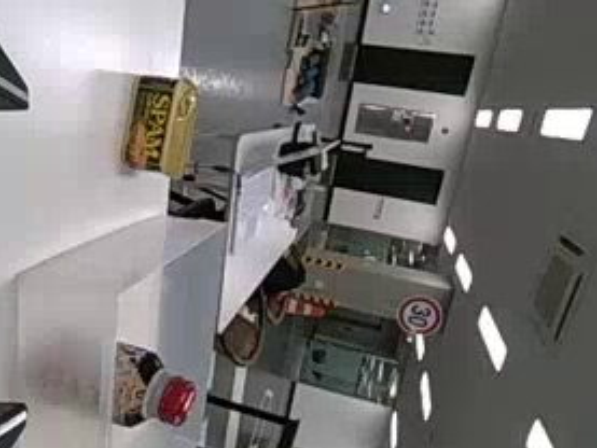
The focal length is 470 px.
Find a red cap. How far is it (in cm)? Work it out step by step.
Pixel: (179, 395)
Endpoints: (170, 422), (185, 379)
Size in pixels = √((185 - 170)² + (422 - 379)²) = 46 px
Actual size ≈ 3.5 cm
Distance = focal length × actual size / size in pixels = 470 × 3.5 / 46 = 35.8 cm
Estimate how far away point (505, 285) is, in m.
5.249
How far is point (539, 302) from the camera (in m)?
4.250
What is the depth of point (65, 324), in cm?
35.5
